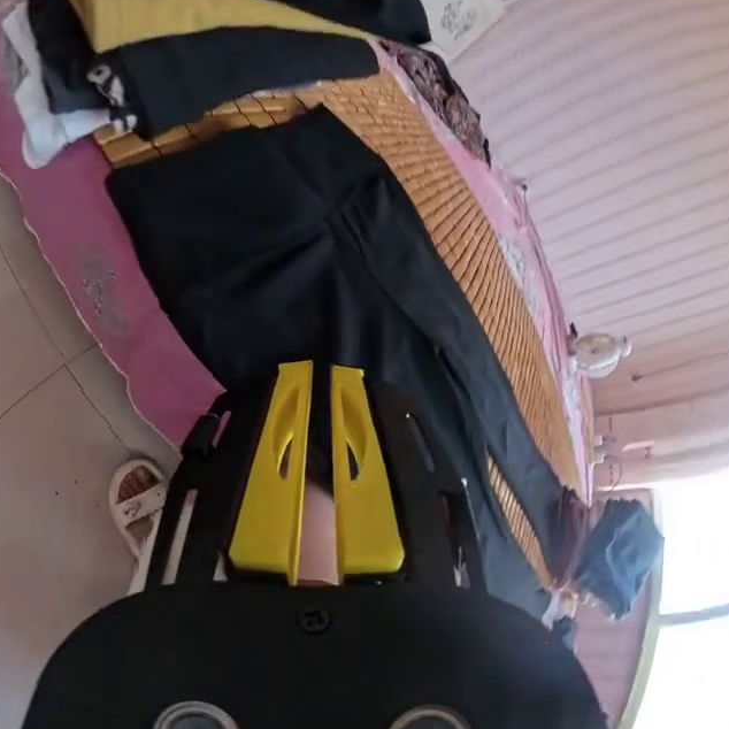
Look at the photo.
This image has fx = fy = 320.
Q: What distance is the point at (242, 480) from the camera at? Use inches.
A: 2.9
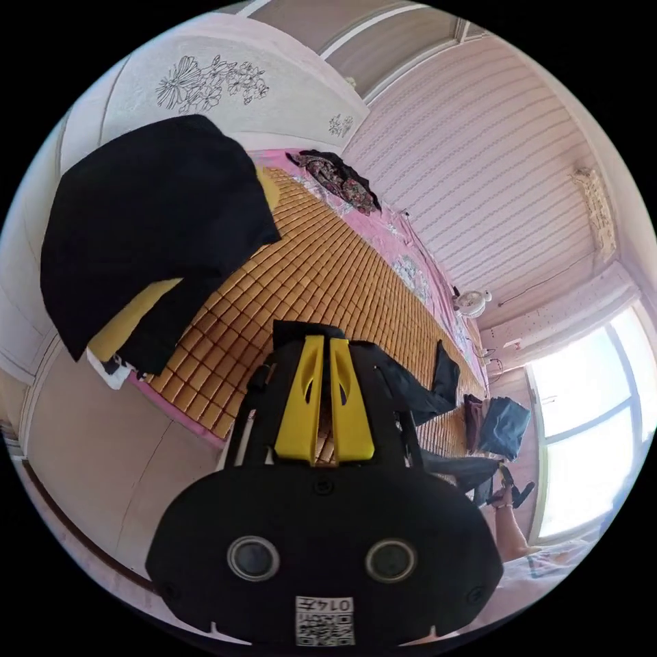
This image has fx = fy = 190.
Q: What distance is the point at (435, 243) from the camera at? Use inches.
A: 60.6
